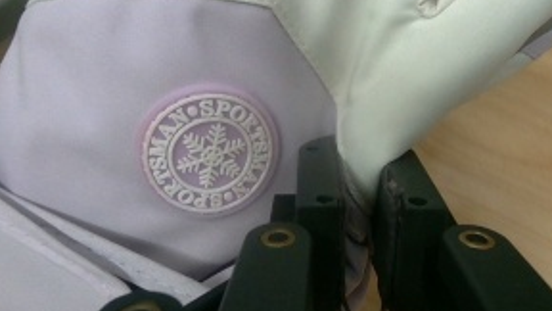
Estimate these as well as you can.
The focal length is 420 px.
In reality, the round snowflake badge at (211, 162) is 0.028 m wide.
Looking through the camera, the round snowflake badge at (211, 162) is about 0.089 m away.
